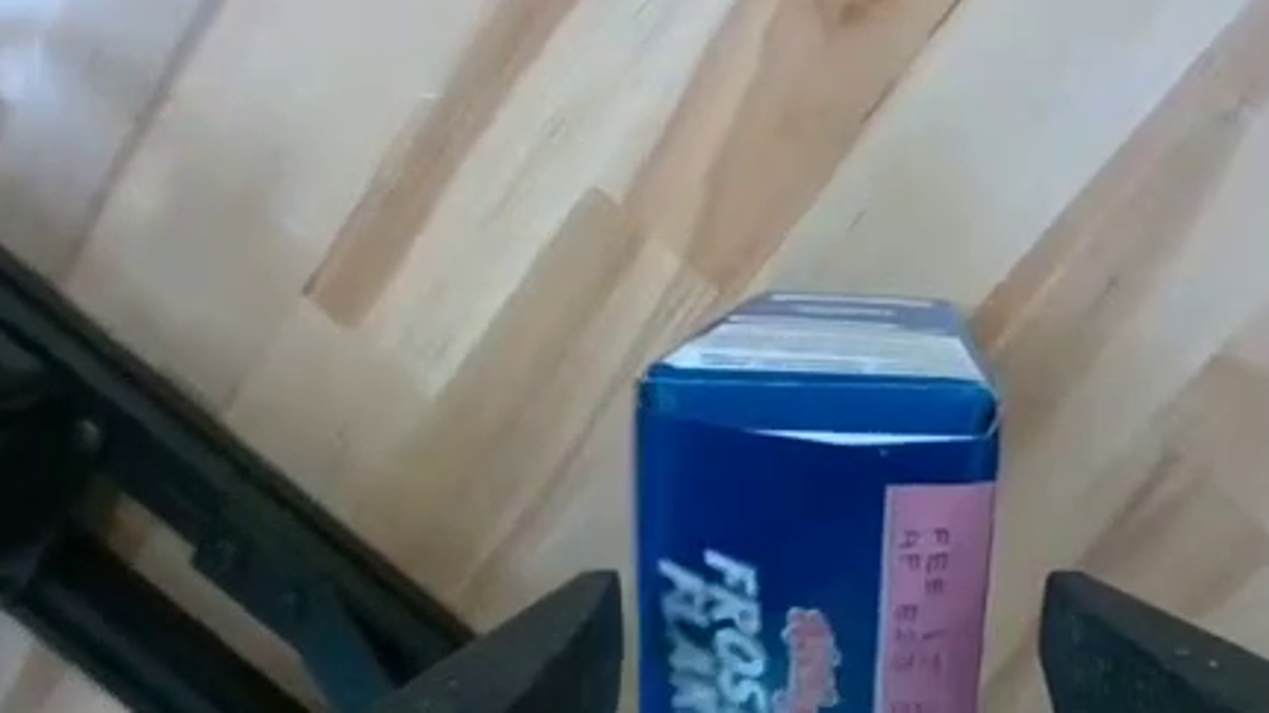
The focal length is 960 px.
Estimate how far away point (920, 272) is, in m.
0.220
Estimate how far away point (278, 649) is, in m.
0.252
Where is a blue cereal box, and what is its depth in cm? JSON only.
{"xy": [819, 411], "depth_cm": 10.1}
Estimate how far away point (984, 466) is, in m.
0.101
